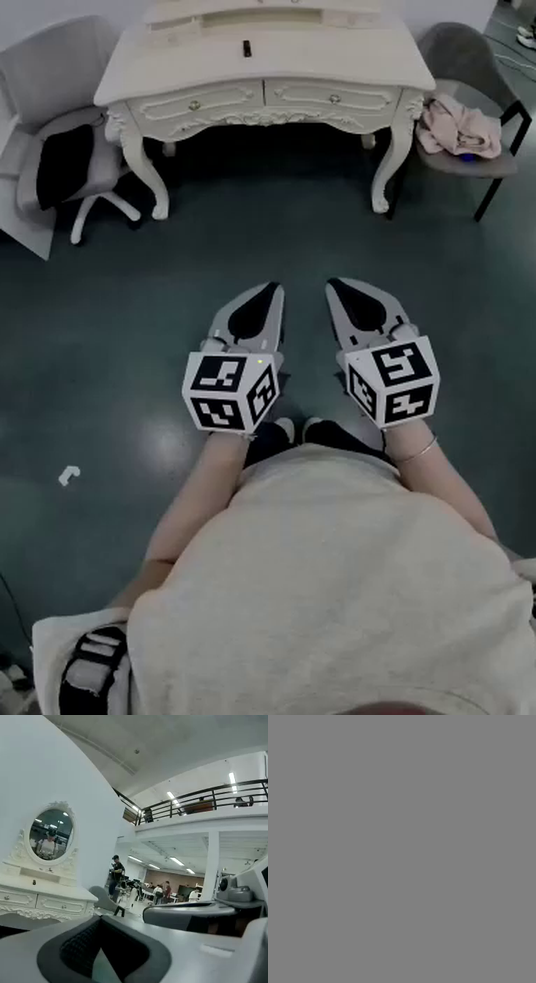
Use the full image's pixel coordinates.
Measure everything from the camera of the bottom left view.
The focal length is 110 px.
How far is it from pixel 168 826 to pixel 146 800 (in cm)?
230.5

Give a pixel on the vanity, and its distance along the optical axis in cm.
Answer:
(33,890), 49.2 cm

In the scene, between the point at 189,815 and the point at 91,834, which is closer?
the point at 91,834

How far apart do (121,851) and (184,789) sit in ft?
11.79

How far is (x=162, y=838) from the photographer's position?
373.5 cm

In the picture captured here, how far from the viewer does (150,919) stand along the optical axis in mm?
119

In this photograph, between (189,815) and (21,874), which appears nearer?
(21,874)

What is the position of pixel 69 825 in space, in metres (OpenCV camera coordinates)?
(-0.684, -0.282, 1.072)

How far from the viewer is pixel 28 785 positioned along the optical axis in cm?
73.6

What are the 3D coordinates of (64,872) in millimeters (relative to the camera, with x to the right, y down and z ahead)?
(-710, 242, 976)

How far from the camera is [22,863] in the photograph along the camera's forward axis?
672 mm

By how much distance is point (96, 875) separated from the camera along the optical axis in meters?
1.29

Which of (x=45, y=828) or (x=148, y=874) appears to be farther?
(x=148, y=874)

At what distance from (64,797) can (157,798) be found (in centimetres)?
468.5

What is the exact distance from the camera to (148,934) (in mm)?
69

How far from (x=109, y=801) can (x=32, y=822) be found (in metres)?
1.03

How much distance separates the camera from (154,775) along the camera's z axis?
4365 millimetres

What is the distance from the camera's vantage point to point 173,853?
510.9cm
